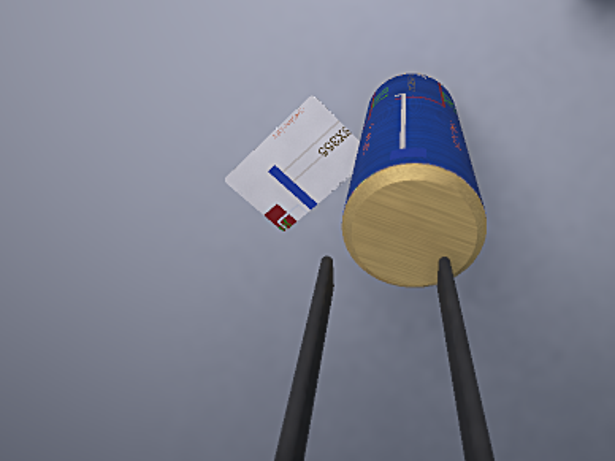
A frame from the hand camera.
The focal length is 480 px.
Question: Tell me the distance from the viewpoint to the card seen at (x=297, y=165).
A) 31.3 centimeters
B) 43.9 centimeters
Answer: A)

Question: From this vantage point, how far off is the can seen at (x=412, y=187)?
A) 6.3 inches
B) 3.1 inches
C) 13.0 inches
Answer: A)

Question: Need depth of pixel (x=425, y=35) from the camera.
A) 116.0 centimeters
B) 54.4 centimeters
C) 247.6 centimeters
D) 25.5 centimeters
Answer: D)

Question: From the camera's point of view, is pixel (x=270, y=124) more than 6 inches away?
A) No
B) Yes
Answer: B)

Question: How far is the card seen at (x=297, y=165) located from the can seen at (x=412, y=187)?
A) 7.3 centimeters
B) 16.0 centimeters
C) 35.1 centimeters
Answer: B)

